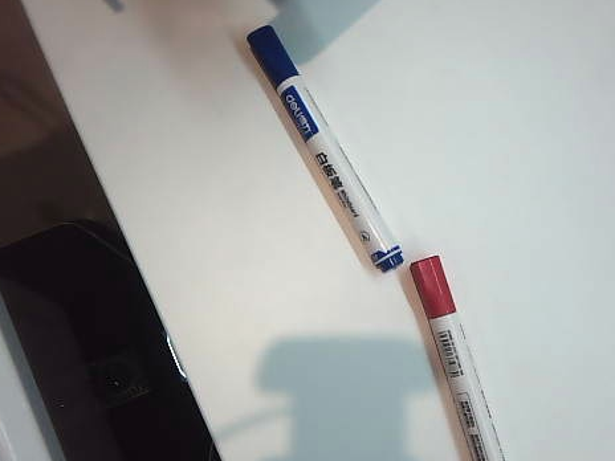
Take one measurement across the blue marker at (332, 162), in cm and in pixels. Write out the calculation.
True size ≈ 14.5 cm
Opposite edges: (255, 29), (393, 268)
Size in pixels = √((393 − 255)² + (268 − 29)²) = 276 px
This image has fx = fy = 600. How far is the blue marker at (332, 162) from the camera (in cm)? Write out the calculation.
Depth = focal length × true size ÷ size in pixels = 600 × 14.5 ÷ 276 = 31.5 cm
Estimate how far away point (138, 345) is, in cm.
95.2
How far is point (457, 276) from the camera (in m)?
0.325
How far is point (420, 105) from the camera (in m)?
0.332
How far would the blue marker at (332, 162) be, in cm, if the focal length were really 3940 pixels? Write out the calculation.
Depth = focal length × true size ÷ size in pixels = 3940 × 14.5 ÷ 276 = 207.0 cm
